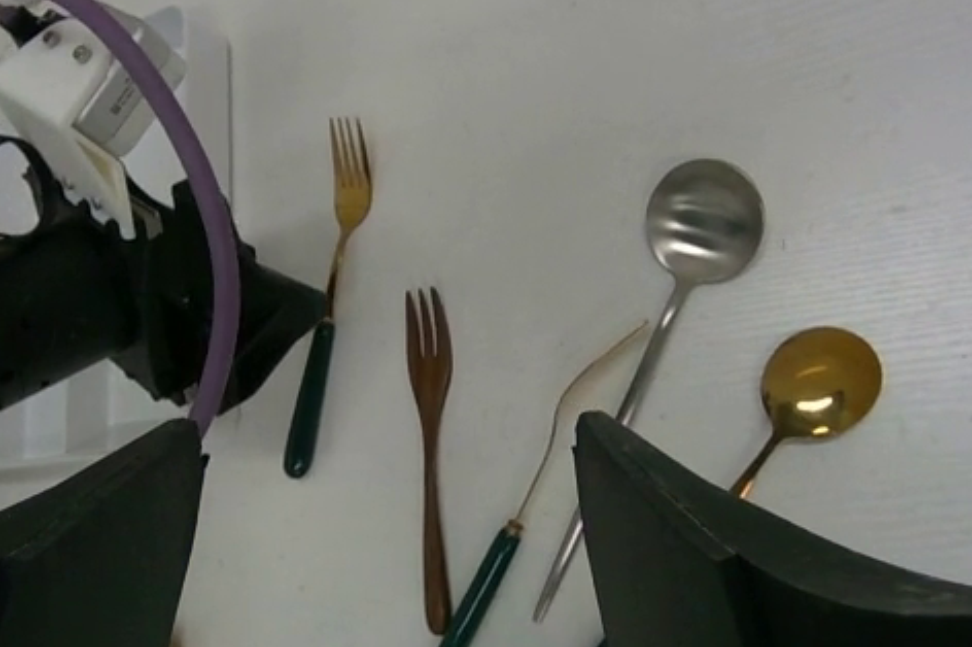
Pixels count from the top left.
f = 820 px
In pixel coordinates where y counts downward from the top row, which of the fork at (x=344, y=130) or the dark green handle at (x=468, y=615) has the larger y value? Return JSON. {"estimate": "the dark green handle"}
Sorting the fork at (x=344, y=130) and the dark green handle at (x=468, y=615) by pixel row counted from the top, smallest first, which ends up first in the list: the fork at (x=344, y=130) or the dark green handle at (x=468, y=615)? Return JSON. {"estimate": "the fork"}
